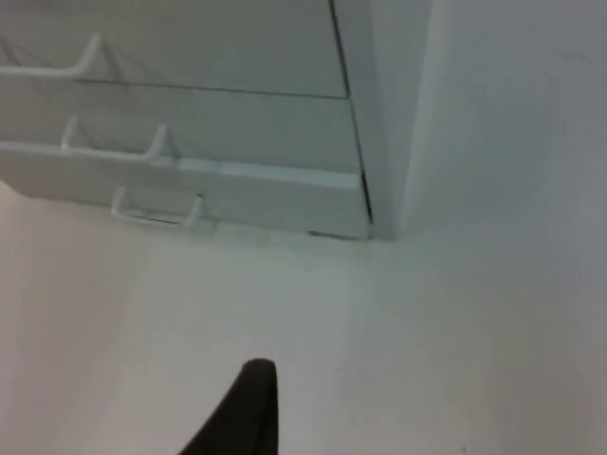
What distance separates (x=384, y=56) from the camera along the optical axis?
0.294 meters

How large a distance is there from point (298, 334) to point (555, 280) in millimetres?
190

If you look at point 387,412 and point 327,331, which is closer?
point 387,412

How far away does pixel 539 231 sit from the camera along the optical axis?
43.7 cm

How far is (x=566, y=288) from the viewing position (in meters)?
0.416

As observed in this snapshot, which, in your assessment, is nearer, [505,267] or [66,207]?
[505,267]

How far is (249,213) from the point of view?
0.452 m

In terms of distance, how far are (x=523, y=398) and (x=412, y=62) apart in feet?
0.821

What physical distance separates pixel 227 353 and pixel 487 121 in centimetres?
28.5

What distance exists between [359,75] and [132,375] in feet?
0.949

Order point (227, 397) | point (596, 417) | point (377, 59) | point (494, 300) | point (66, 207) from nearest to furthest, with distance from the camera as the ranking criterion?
point (227, 397) → point (377, 59) → point (596, 417) → point (494, 300) → point (66, 207)

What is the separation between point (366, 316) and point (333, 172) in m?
0.119

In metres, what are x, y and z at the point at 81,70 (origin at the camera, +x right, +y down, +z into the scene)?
(-0.110, -0.087, 0.291)

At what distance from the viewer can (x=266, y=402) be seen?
9.4 centimetres

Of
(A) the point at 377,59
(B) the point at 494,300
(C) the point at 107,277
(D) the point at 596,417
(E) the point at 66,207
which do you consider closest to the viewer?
(A) the point at 377,59

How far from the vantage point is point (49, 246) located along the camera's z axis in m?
0.506

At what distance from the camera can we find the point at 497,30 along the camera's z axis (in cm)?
52.6

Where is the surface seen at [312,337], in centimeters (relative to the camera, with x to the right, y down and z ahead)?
(0.7, 7.0, 43.1)

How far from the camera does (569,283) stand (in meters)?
0.417

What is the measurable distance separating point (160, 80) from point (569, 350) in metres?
0.316

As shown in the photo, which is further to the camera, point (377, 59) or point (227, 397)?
point (377, 59)

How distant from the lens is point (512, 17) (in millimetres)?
530

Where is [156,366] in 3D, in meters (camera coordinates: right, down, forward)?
(-0.112, 0.093, 0.443)
